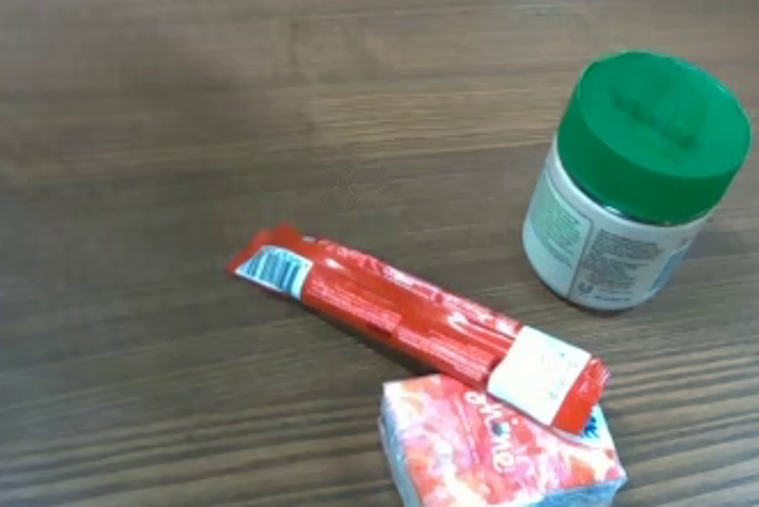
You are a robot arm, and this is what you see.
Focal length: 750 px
Input: If a spotlight sweeping sideways lit the red-and-white packet near [505, 359] first and then the green-lidded jar, which way was it moving, left or right?
Options: right | left
Output: right
Input: If every pixel's x is replaced by image width minus x, does the green-lidded jar then sit to the left or right of the red-and-white packet near [505, 359]?
Options: right | left
Output: left
Input: Trimming the image from the bottom edge upward, which of the green-lidded jar or the red-and-white packet near [505, 359] stays visible longer?
Options: the green-lidded jar | the red-and-white packet
Output: the green-lidded jar
